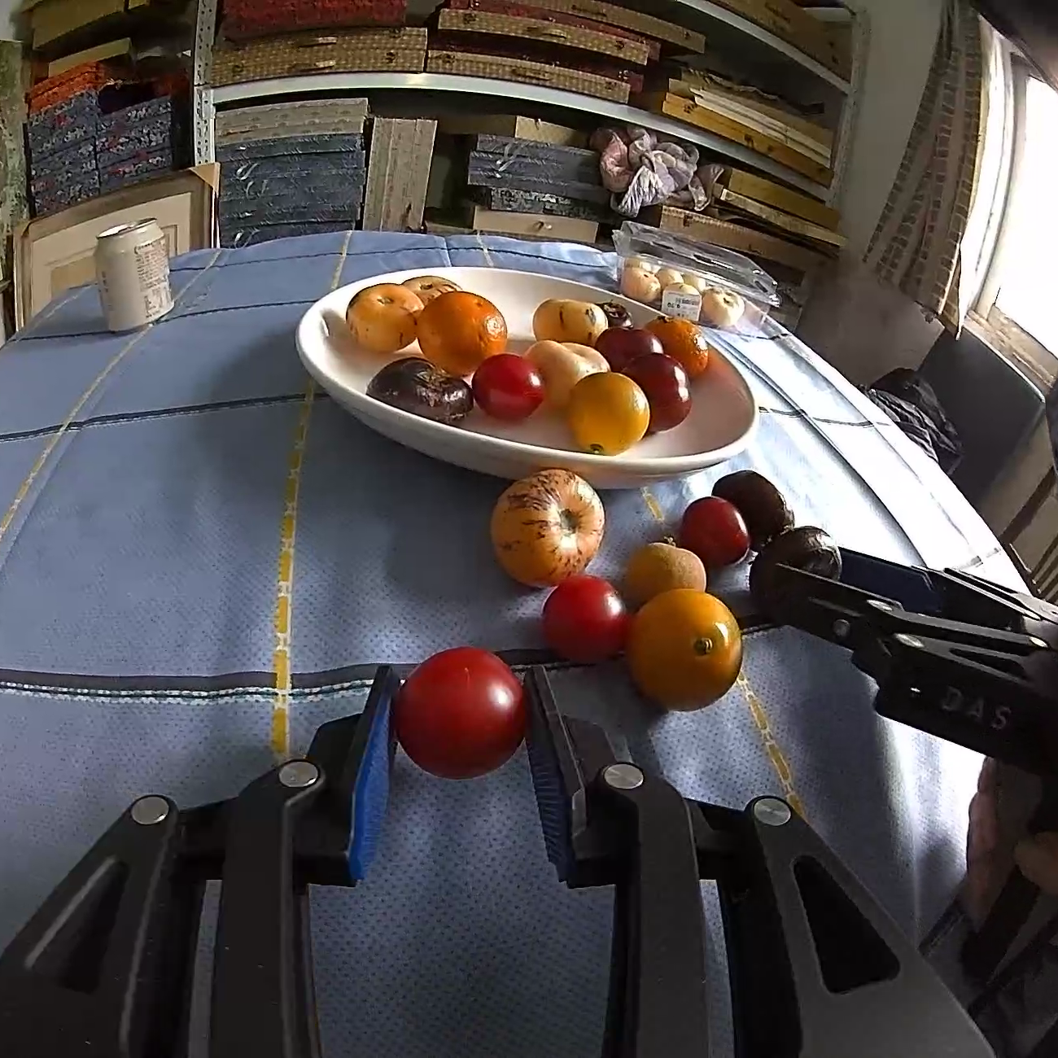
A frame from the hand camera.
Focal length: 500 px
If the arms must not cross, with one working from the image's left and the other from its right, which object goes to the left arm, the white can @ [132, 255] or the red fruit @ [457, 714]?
The white can.
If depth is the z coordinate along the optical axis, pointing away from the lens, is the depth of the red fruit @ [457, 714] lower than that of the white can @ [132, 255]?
Yes.
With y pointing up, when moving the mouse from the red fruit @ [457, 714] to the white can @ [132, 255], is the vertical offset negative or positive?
Positive.
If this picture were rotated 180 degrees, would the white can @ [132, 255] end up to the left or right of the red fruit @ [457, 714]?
Right.
